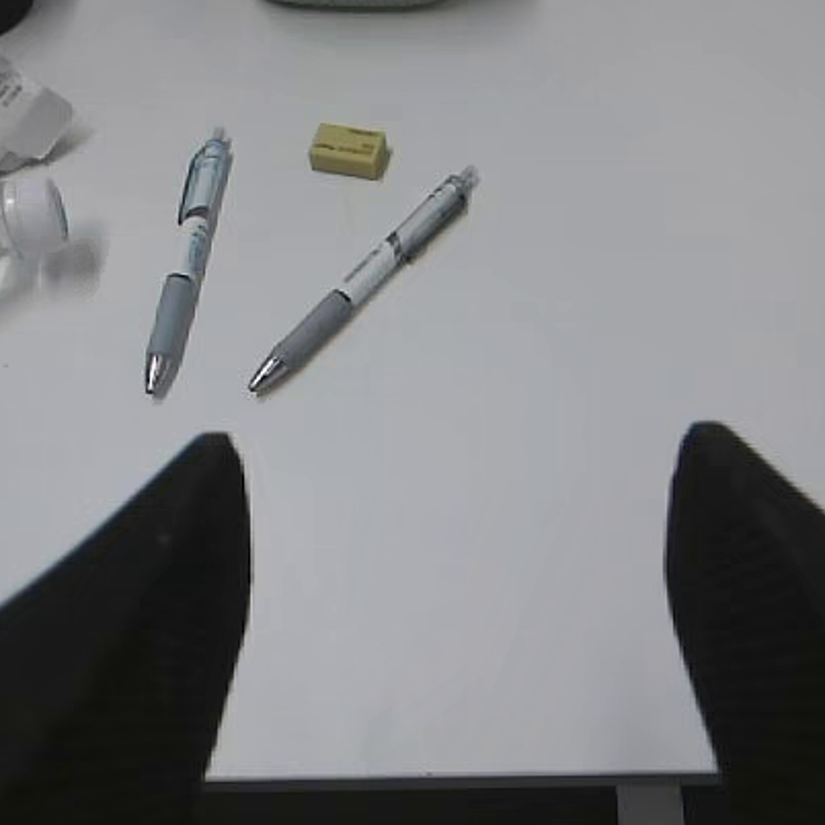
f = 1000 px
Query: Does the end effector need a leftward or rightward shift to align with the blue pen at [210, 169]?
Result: Going by the photo, left.
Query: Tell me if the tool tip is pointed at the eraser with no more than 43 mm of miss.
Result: no
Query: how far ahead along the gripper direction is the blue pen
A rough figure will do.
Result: Around 344 mm forward.
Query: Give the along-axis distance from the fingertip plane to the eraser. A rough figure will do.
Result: Approx. 349 mm.
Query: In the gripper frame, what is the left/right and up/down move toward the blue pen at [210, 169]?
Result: Shift 108 mm left and 64 mm down.
